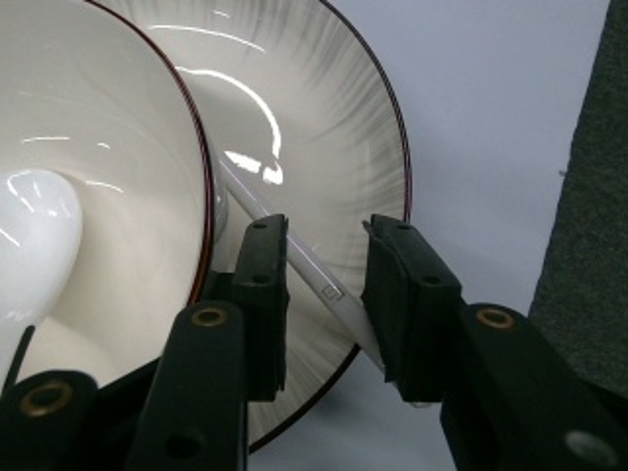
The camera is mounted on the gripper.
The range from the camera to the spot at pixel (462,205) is 0.163 m.
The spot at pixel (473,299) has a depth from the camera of 0.153 m.
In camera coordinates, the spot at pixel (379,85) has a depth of 0.137 m.
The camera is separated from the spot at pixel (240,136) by 0.161 m.
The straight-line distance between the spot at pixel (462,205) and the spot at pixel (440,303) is 0.096 m.
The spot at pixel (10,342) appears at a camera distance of 0.117 m.
